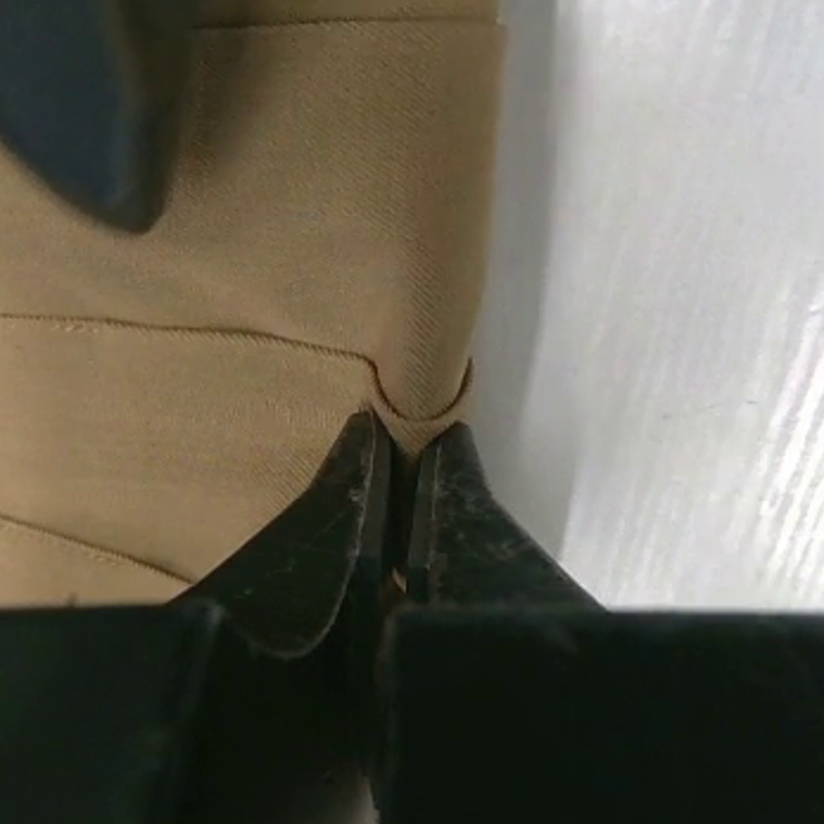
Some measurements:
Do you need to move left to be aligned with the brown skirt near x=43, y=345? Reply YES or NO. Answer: YES
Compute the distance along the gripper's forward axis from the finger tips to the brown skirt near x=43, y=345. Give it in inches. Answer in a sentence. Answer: Depth-wise, along the approach, the brown skirt near x=43, y=345 lies in front of the fingers by 1.1 in.
